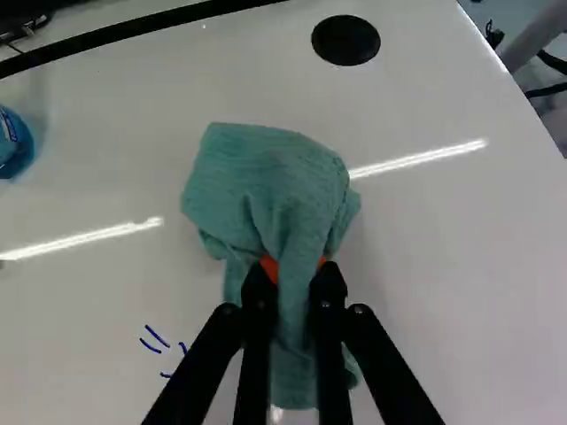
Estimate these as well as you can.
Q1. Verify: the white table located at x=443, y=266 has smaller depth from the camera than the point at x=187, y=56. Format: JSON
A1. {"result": true}

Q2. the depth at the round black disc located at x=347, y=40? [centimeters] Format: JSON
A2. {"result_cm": 27.6}

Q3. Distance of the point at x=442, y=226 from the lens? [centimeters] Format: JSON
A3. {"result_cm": 21.7}

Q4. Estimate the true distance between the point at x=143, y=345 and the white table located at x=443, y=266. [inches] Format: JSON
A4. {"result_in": 11.5}

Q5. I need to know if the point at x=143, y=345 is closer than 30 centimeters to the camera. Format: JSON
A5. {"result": true}

